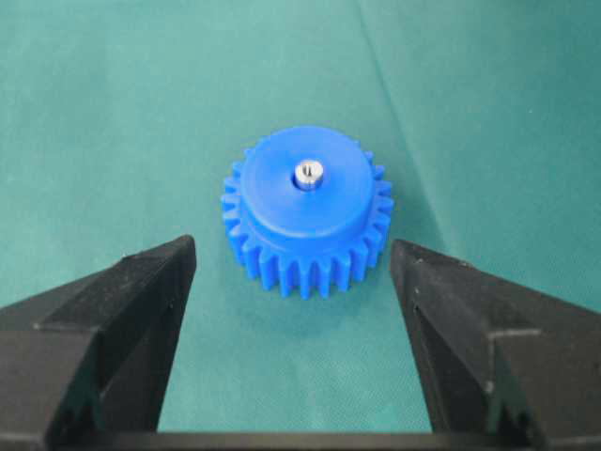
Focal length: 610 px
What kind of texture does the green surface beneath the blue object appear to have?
The green surface appears to have a fine, fabric-like texture.
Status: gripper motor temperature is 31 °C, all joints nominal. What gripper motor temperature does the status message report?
The status message reports a gripper motor temperature of 31 °C.
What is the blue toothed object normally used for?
It is normally used to transmit rotational motion by meshing with another toothed part.
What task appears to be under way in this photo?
Handling or assembling a blue gear
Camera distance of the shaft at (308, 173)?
About 26.7 cm
